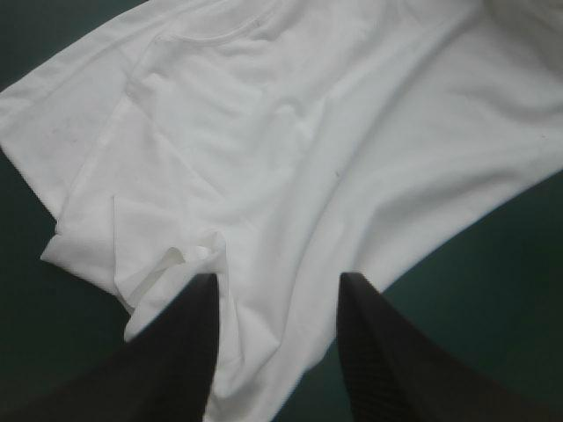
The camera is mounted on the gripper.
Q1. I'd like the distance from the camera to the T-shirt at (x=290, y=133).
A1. 38.0 cm

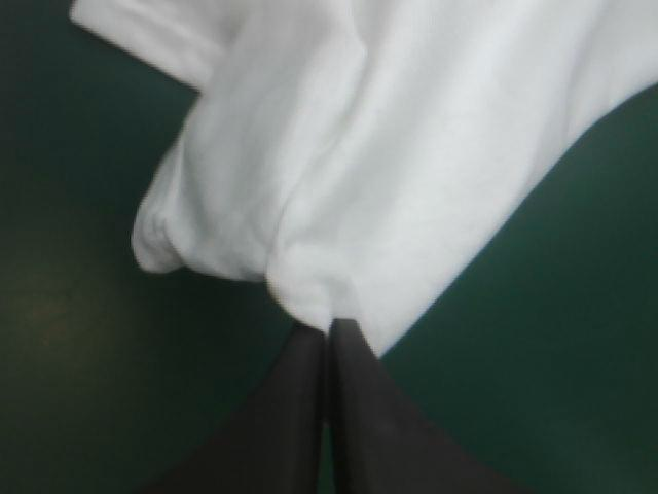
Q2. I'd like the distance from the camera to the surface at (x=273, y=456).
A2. 6.6 cm

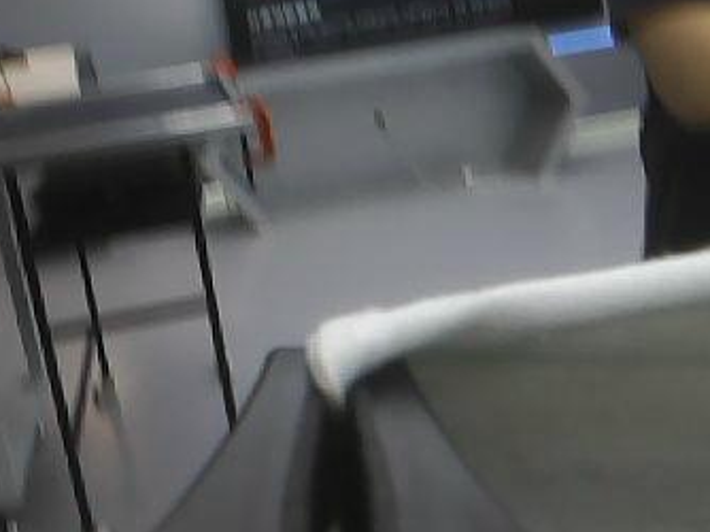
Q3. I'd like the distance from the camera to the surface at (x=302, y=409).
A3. 10.1 cm

